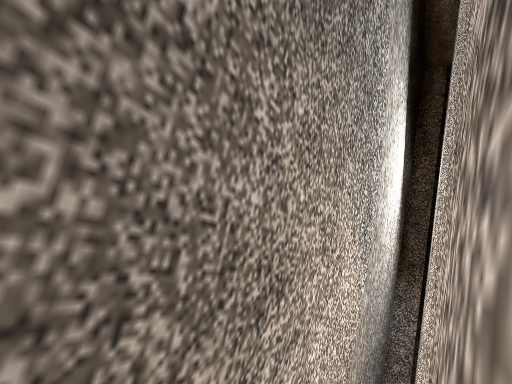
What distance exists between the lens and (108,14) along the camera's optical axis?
135mm

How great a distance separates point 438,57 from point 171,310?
207.6 cm

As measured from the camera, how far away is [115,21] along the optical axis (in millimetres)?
138

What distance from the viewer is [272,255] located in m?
0.301

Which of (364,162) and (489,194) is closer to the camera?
(489,194)

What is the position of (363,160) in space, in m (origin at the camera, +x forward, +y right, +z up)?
(0.618, 0.221, 0.065)

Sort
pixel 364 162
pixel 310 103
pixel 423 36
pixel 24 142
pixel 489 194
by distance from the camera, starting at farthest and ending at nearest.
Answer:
pixel 423 36 > pixel 364 162 > pixel 310 103 > pixel 24 142 > pixel 489 194

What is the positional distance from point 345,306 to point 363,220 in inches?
7.56

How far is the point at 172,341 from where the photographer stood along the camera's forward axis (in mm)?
191

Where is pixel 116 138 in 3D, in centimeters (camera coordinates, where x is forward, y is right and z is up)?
(14.4, -6.7, 2.6)

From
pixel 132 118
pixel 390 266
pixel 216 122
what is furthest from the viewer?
pixel 390 266

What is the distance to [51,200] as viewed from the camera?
0.122m

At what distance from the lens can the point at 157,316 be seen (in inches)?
7.00

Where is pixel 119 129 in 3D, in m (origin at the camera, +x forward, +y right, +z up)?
(0.145, -0.066, 0.030)

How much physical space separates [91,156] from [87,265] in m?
0.050

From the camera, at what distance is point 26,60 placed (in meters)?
0.110

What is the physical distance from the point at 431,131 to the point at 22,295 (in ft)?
6.502

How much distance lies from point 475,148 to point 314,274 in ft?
1.221

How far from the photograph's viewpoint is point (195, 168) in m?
0.193

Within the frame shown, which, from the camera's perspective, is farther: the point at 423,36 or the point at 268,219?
the point at 423,36

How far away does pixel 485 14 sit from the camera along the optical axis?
0.086 m

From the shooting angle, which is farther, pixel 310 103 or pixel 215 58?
pixel 310 103

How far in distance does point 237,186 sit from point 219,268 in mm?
64
